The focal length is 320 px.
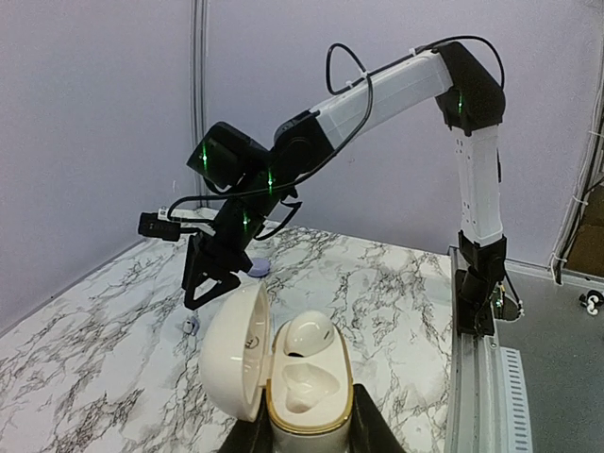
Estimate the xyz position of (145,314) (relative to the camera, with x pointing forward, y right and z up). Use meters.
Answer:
(0.487, -0.278, -0.141)

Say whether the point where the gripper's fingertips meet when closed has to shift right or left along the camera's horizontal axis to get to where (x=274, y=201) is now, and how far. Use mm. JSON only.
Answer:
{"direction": "left", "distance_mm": 42}

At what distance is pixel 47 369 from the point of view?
0.343 m

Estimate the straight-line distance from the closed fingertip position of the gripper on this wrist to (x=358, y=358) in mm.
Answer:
368

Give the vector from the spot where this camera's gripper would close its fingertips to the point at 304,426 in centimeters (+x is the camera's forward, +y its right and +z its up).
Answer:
(-2.8, -0.2, 0.8)

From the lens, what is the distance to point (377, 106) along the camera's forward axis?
0.344 meters

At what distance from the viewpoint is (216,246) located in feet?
1.203

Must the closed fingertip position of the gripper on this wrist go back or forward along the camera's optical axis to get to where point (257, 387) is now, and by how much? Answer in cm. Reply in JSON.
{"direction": "back", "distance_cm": 1.7}

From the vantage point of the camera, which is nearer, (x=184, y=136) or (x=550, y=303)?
(x=550, y=303)

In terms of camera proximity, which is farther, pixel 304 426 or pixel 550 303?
pixel 550 303

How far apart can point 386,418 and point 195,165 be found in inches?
15.06

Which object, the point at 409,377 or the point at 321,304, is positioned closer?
the point at 409,377

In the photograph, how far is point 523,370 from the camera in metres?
0.389

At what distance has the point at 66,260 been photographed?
1.775 ft

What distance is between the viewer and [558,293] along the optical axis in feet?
1.847

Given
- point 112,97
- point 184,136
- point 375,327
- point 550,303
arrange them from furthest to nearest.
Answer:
point 184,136
point 112,97
point 550,303
point 375,327

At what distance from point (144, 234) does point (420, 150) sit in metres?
0.595

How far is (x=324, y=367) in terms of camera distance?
8.3 centimetres

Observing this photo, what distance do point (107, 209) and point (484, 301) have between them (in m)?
0.808

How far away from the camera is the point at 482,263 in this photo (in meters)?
0.466

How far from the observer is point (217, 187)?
370mm

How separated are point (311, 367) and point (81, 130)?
0.684 m

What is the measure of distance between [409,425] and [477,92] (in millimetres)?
412

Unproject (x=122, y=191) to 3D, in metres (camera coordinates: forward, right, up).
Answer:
(0.664, -0.439, 0.099)

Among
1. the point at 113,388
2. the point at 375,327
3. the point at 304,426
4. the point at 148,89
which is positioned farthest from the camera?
the point at 148,89

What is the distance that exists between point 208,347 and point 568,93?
0.798 m

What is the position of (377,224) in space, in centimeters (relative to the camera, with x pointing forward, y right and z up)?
(79.7, 17.8, 2.2)
